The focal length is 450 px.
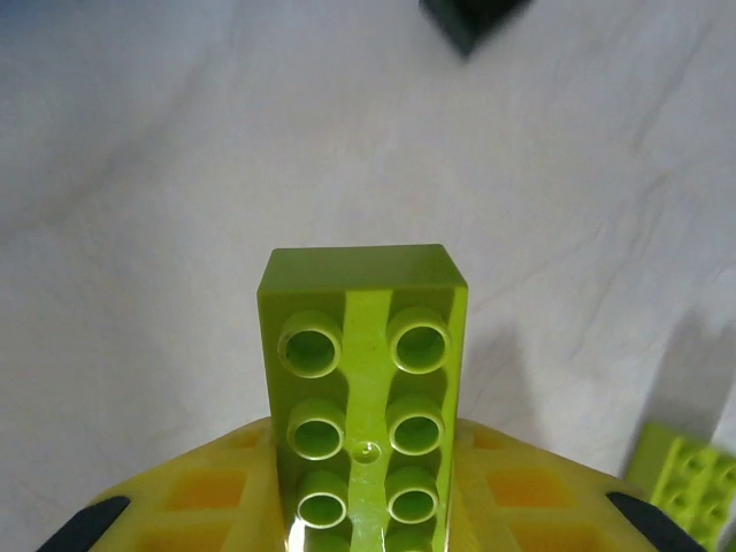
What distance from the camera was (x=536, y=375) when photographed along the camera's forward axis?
19.6 centimetres

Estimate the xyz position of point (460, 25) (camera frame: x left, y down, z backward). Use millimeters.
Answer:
(-36, -92, -163)

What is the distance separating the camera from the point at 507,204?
0.191 meters

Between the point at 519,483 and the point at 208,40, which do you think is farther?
the point at 208,40

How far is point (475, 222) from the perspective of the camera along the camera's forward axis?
19.1 centimetres

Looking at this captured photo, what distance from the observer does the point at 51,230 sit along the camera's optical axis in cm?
19.1

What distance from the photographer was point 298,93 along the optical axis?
187 millimetres

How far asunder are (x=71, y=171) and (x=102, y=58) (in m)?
0.049

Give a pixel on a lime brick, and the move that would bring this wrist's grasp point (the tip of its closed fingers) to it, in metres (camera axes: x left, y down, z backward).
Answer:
(366, 378), offset (0.000, -0.018, 0.017)

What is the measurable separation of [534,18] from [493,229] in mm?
88

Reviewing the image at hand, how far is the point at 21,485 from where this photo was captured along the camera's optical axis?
199mm

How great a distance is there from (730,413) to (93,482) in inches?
11.21

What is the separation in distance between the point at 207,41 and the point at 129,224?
0.083 metres

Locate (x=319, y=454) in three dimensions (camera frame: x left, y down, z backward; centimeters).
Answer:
(0.7, 3.0, -7.7)

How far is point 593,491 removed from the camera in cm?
6.2

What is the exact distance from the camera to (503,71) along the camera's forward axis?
187 millimetres

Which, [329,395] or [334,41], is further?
[334,41]
